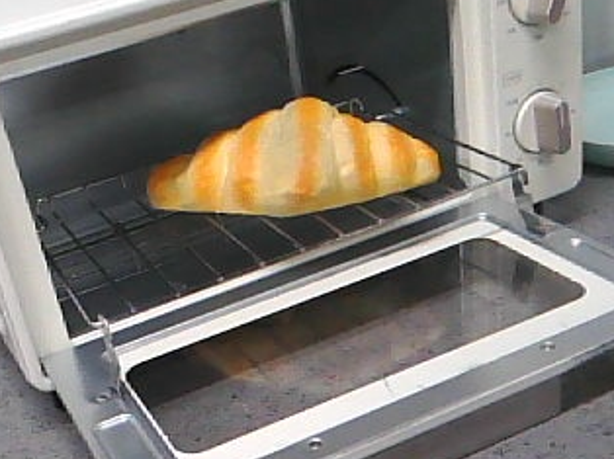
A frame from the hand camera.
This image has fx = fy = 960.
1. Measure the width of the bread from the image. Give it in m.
~0.06 meters
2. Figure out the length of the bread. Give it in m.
~0.14 meters
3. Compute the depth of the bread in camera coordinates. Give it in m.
~0.48 meters
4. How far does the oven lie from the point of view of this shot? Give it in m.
~0.53 meters
